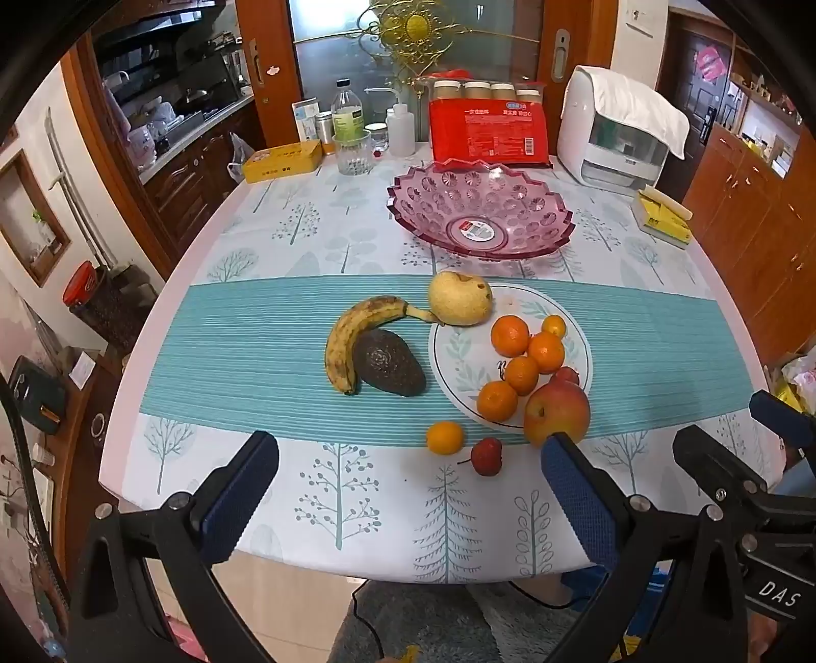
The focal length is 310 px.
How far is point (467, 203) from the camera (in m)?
0.49
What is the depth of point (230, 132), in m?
1.37
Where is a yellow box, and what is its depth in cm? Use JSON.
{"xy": [299, 157], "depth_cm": 58.4}
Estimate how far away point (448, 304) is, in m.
0.33
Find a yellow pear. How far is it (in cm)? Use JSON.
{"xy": [460, 300], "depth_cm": 32.7}
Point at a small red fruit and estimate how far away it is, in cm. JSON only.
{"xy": [567, 371], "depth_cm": 30.2}
